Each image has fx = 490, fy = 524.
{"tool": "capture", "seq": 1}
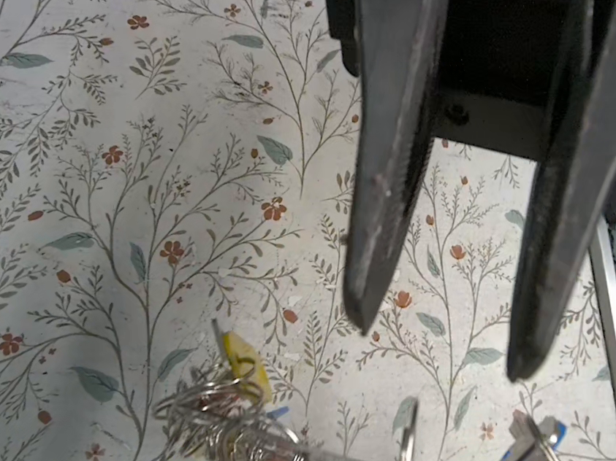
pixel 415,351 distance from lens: 13.0 in
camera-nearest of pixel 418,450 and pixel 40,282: Pixel 418,450
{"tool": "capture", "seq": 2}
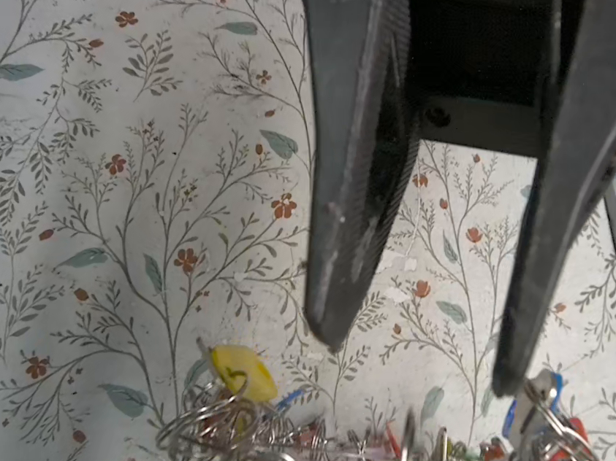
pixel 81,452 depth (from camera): 12.7 in
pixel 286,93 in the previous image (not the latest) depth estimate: 16.8 in
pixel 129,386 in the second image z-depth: 13.2 in
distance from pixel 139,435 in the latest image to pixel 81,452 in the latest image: 1.3 in
